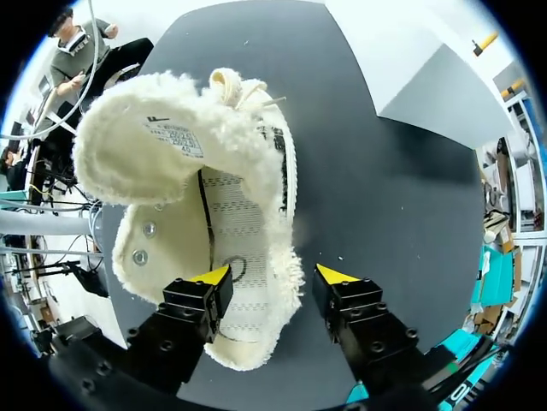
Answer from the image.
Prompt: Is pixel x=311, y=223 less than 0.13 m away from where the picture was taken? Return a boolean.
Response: False

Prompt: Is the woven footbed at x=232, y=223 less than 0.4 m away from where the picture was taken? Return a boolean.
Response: True

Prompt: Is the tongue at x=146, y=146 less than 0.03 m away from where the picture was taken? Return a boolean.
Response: False

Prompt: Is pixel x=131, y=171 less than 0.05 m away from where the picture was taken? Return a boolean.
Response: False

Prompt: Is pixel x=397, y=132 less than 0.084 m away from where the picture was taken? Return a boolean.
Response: False

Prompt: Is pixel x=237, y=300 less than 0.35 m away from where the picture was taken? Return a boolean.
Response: True

